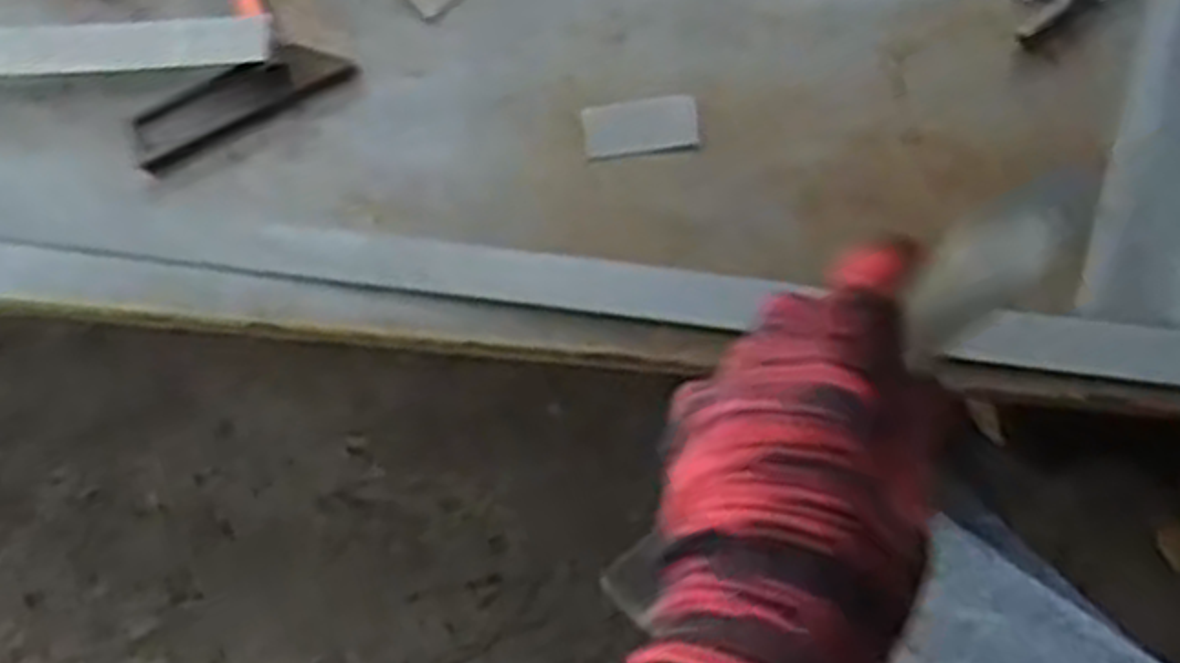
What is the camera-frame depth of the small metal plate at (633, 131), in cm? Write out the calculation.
Edge pixels: (582, 134), (699, 120)
Real span across the view ~ 5.6 cm
Apparent span = sqrt((699 - 582)**2 + (134 - 120)**2) = 118 px
Focal length ~ 1370 px
Distance = focal length * real span / apparent span = 1370 * 5.6 / 118 = 65.0 cm
